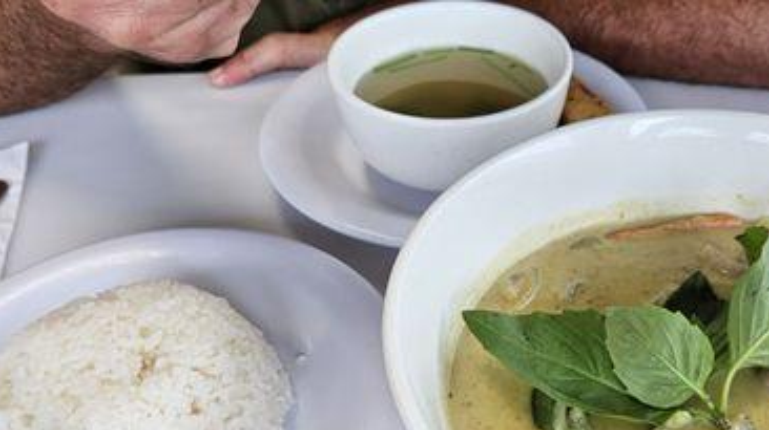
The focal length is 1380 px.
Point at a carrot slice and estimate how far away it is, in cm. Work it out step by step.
Pixel: (681, 225)
Edges: (608, 235), (746, 221)
Apparent size = sqrt((746 - 608)**2 + (235 - 221)**2) = 139 px
Physical size ~ 4.9 cm
Depth = focal length * physical size / apparent size = 1380 * 4.9 / 139 = 48.6 cm
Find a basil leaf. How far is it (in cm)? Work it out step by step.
Pixel: (562, 359)
Edges: (465, 311), (664, 418)
Apparent size = sqrt((664 - 465)**2 + (418 - 311)**2) = 226 px
Physical size ~ 6.5 cm
Depth = focal length * physical size / apparent size = 1380 * 6.5 / 226 = 39.7 cm
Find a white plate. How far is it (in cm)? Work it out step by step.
Pixel: (343, 168)
Edges: (267, 177), (641, 101)
Apparent size = sqrt((641 - 267)**2 + (177 - 101)**2) = 382 px
Physical size ~ 15.6 cm
Depth = focal length * physical size / apparent size = 1380 * 15.6 / 382 = 56.4 cm
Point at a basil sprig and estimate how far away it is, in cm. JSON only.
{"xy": [652, 349], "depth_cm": 38.5}
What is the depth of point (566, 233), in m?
0.475
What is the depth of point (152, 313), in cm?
48.2
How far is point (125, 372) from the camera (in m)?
0.470
